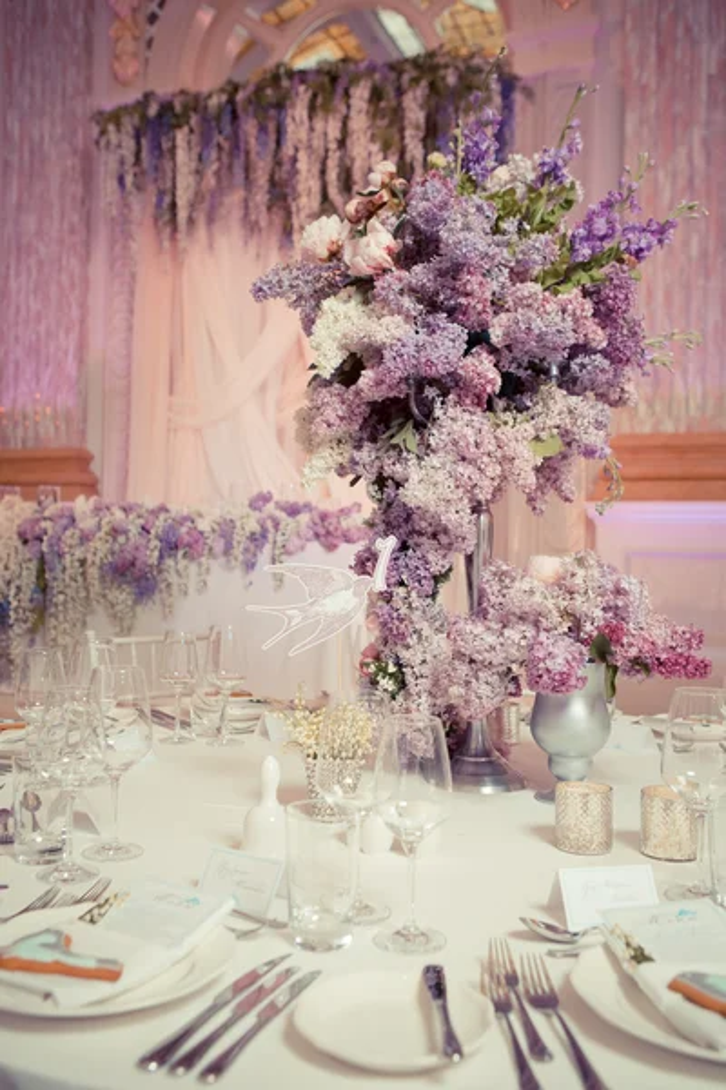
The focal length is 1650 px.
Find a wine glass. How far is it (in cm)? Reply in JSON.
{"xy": [416, 814], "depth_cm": 156.9}
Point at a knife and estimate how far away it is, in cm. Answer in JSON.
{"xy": [206, 1014], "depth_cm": 137.1}
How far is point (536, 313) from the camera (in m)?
2.076
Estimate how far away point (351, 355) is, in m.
2.226
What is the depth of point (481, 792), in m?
2.125
